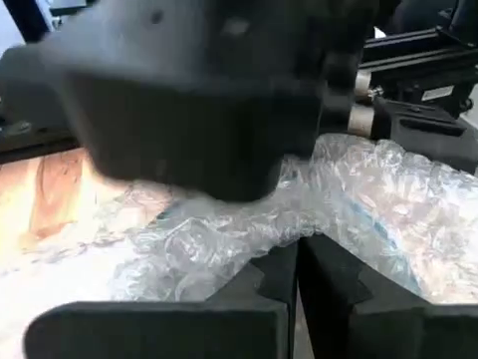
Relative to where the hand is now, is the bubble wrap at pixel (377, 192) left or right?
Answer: right
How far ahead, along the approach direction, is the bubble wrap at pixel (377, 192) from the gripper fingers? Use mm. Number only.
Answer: 26
